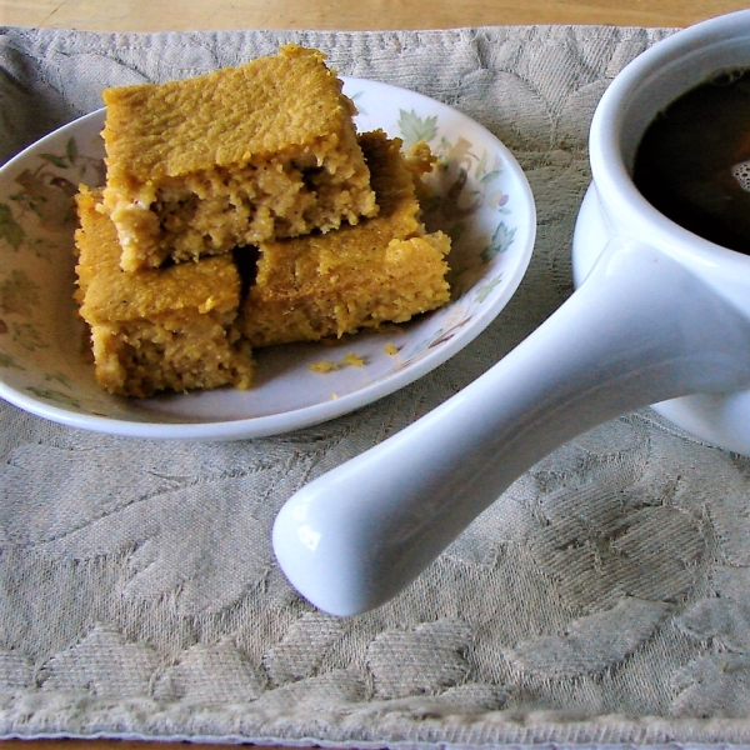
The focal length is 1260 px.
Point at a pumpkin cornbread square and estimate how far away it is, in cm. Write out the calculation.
Position in the image: (233, 158)
Edge pixels: (105, 188), (353, 130)
Size in pixels = √((353 - 105)² + (188 - 130)²) = 255 px
Real size ≈ 5.8 cm
Depth = focal length · real size / size in pixels = 1260 · 5.8 / 255 = 28.7 cm
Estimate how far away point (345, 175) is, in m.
0.288
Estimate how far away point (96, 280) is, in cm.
28.3
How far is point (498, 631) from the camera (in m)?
0.240
